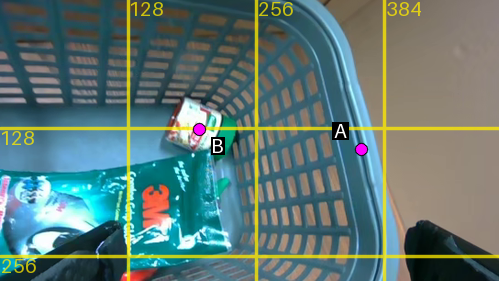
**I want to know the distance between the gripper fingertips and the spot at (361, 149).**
roughly 205 millimeters

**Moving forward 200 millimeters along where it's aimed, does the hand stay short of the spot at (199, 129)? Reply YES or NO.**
YES

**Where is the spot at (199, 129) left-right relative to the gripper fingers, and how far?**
left: 93 millimeters

